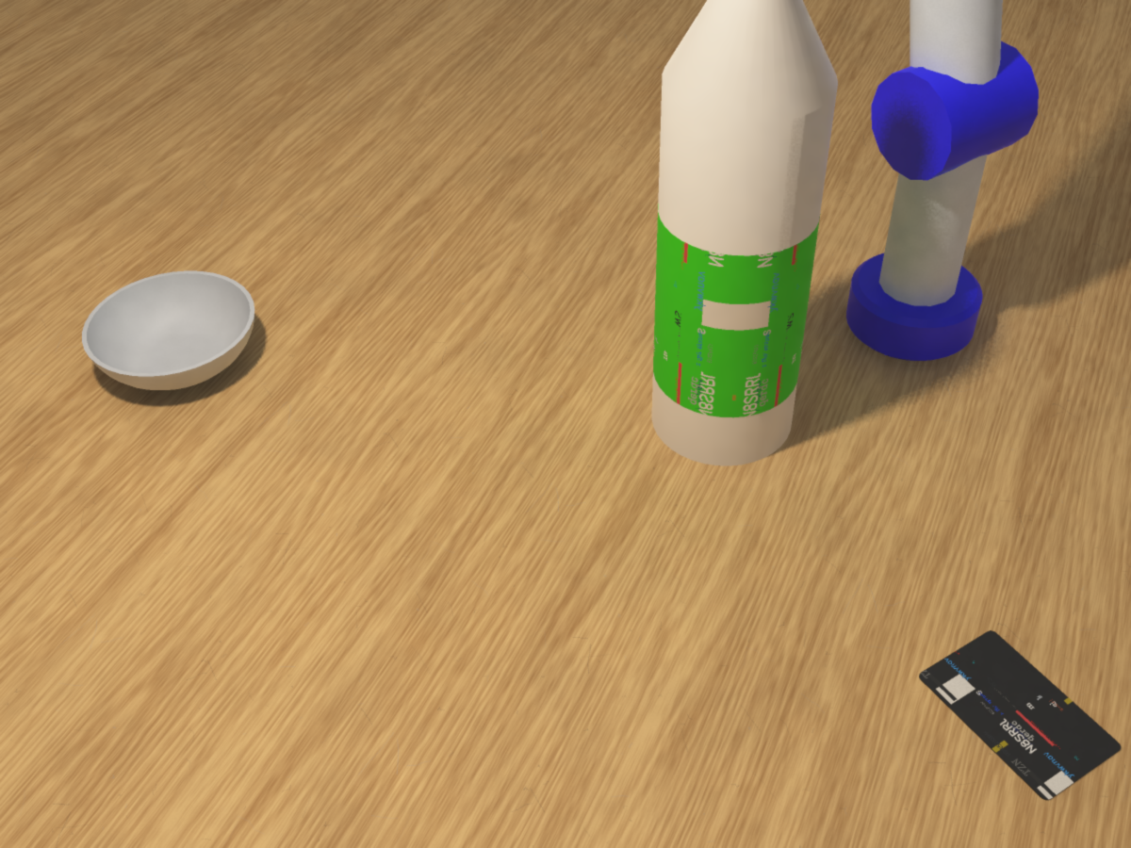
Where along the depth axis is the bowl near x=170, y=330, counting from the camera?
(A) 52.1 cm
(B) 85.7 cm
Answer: (B) 85.7 cm
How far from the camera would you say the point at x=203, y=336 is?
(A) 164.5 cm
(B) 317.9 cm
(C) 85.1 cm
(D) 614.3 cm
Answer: (C) 85.1 cm
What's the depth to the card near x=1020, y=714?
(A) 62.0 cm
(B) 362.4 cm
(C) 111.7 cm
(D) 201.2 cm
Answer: (A) 62.0 cm
